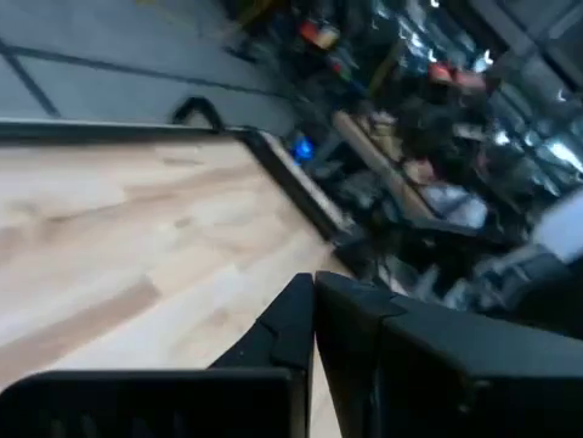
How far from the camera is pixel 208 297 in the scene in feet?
1.67

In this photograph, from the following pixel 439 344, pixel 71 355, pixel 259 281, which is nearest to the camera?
pixel 439 344

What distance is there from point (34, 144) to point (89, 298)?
0.21 meters

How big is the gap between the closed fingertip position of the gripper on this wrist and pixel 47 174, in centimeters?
44.5

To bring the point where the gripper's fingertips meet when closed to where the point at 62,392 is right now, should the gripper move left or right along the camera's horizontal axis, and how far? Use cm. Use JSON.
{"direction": "left", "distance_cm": 2.7}

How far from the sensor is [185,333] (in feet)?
1.43

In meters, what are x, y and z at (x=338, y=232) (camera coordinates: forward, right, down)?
(0.903, 0.105, 0.032)

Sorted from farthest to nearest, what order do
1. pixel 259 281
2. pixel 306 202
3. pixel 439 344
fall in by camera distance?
pixel 306 202
pixel 259 281
pixel 439 344

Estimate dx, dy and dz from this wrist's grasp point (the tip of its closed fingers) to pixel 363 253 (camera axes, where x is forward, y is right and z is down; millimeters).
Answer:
(741, 148, 54)

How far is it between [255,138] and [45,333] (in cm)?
72.1

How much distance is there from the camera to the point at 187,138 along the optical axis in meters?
0.76

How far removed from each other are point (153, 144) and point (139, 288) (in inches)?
12.52

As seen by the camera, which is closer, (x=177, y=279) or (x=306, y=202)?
(x=177, y=279)

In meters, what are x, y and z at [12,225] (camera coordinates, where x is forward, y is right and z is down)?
(0.365, -0.269, 0.006)

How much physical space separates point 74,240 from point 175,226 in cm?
16.2

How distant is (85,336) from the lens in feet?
1.13

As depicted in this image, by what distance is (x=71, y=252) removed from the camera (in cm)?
39.4

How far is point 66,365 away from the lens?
0.32 m

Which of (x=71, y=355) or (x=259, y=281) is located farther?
(x=259, y=281)

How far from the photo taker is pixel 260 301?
1.940 feet

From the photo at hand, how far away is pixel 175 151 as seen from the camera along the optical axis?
0.71 m

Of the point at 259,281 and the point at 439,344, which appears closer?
the point at 439,344

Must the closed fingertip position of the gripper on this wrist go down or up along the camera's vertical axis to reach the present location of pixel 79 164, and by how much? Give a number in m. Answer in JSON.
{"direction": "up", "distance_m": 0.090}

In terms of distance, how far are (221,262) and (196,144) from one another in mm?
310

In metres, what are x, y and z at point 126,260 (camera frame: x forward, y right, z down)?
(0.444, -0.190, 0.048)

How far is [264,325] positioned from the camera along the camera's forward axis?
0.245 ft

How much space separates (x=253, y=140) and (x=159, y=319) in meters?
0.62
